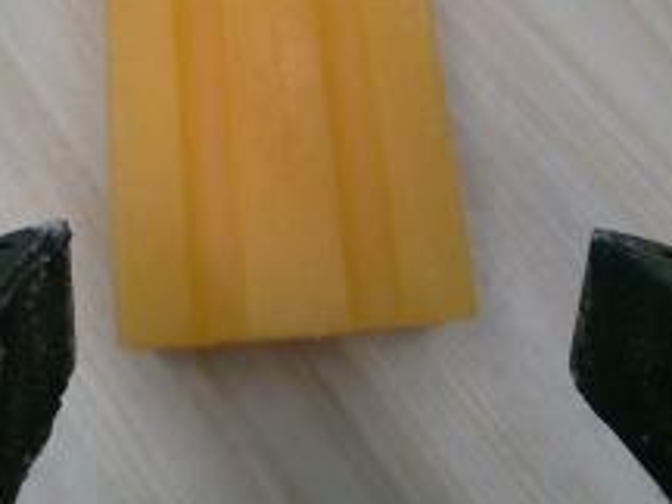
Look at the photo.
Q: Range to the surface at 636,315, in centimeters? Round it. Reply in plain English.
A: Maybe 9 centimeters.
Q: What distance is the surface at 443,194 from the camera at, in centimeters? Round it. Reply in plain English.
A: 14 centimeters.
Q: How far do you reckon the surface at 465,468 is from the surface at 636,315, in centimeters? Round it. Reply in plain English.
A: Best guess: 9 centimeters.
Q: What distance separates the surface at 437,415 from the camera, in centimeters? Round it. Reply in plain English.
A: The depth is 16 centimeters.
